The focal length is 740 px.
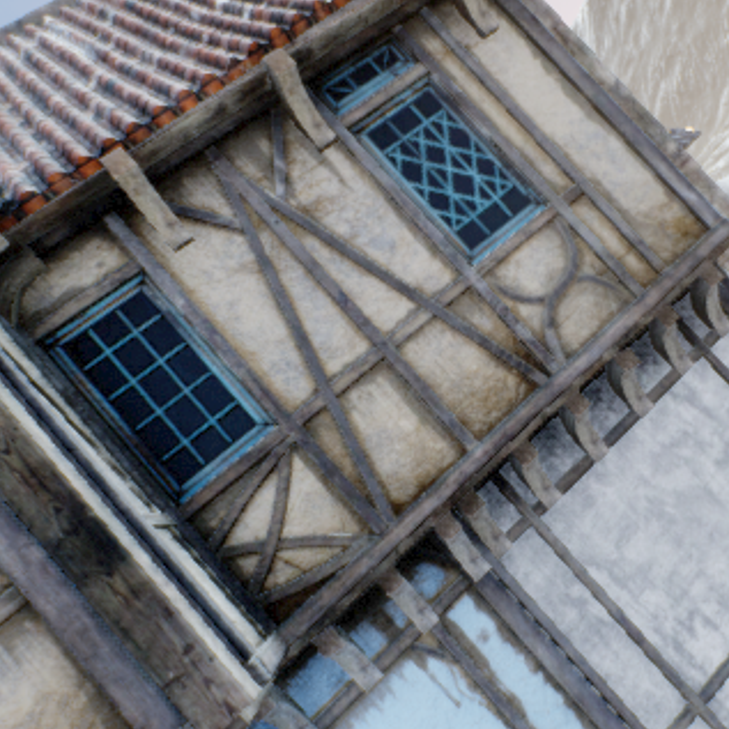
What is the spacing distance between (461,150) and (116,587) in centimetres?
358

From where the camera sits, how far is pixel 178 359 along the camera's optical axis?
16.5ft

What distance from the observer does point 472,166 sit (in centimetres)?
531

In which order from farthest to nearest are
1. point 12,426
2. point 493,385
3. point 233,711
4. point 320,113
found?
point 320,113, point 493,385, point 12,426, point 233,711

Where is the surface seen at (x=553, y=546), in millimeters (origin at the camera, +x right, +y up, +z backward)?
(1406, -1329, -5300)

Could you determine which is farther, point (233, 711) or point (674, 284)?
point (674, 284)

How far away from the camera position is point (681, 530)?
17.6 ft

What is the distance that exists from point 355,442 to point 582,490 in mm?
1835

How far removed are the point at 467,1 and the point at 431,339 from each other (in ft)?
8.60

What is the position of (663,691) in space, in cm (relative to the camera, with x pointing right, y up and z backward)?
(218, -237, -512)

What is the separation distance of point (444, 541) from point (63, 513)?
91.5 inches

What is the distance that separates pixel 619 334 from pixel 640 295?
13.7 inches

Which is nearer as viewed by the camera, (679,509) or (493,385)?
(493,385)

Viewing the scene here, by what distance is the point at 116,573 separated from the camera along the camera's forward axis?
3634 mm

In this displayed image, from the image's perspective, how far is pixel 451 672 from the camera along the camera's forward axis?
5173 millimetres

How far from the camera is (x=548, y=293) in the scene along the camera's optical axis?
5.12 m

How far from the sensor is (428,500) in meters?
4.78

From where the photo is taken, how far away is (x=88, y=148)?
500 cm

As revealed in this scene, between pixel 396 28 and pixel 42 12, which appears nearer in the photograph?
pixel 396 28

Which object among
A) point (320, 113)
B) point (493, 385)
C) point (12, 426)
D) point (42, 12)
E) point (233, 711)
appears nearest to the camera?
point (233, 711)

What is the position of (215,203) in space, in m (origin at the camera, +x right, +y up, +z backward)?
(-0.96, 1.11, -5.24)

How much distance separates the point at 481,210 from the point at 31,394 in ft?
9.89

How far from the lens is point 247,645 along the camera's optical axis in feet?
12.6
